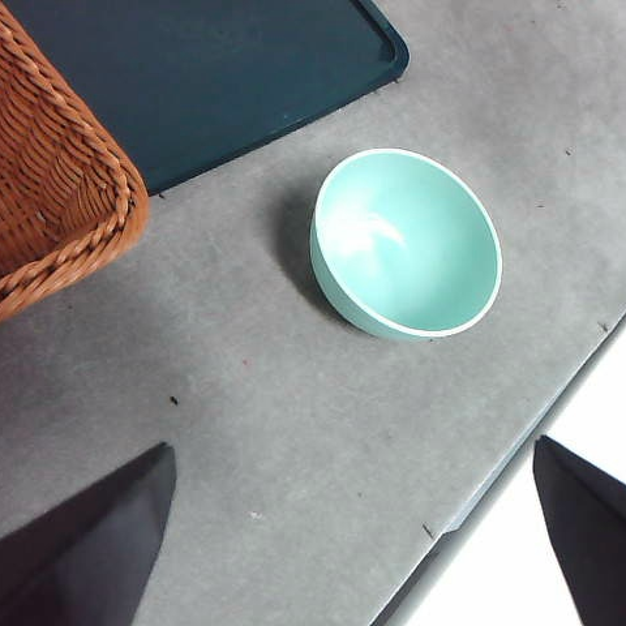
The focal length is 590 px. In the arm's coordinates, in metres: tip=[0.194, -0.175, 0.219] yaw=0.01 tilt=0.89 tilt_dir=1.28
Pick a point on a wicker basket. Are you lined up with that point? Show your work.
Wicker basket: at (43, 198)
Spot straight below the gripper: (220, 551)
Error right in the picture ~ -0.109 m
Error up in the picture ~ 0.160 m
Picture right, in the arm's axes = (cos(yaw), sin(yaw)) = (cos(0.01), sin(0.01)) = (1.000, 0.010)
Picture up, in the arm's axes = (-sin(yaw), cos(yaw)) = (-0.010, 1.000)
Move = error right * picture right + error up * picture up = -0.109 * (1.000, 0.010) + 0.160 * (-0.010, 1.000) = (-0.111, 0.159) m
Target = tip + move = (0.194, -0.175) + (-0.111, 0.159) = (0.083, -0.016) m
Distance to move = sqrt((-0.111)**2 + 0.159**2) = 0.194 m
Lined up (within 0.02 m)? 0.194 >= 0.02, so no
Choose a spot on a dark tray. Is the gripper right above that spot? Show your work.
Dark tray: at (194, 84)
Spot straight below the gripper: (220, 551)
Error right in the picture ~ -0.048 m
Error up in the picture ~ 0.275 m
Picture right, in the arm's axes = (cos(yaw), sin(yaw)) = (cos(0.01), sin(0.01)) = (1.000, 0.010)
Picture up, in the arm's axes = (-sin(yaw), cos(yaw)) = (-0.010, 1.000)
Move = error right * picture right + error up * picture up = -0.048 * (1.000, 0.010) + 0.275 * (-0.010, 1.000) = (-0.051, 0.275) m
Target = tip + move = (0.194, -0.175) + (-0.051, 0.275) = (0.143, 0.100) m
Distance to move = sqrt((-0.051)**2 + 0.275**2) = 0.280 m
Lined up (within 0.02 m)? 0.280 >= 0.02, so no
